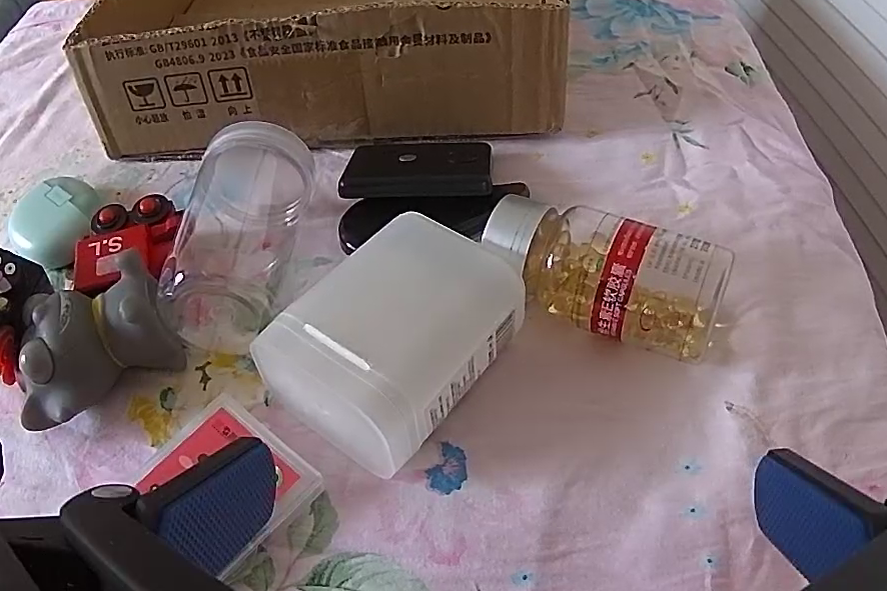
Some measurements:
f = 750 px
Quick check: width of the capsule bottle? 45 millimetres
Please tell me how long the capsule bottle is. 94 millimetres
Need depth of the capsule bottle from the camera. 268 millimetres
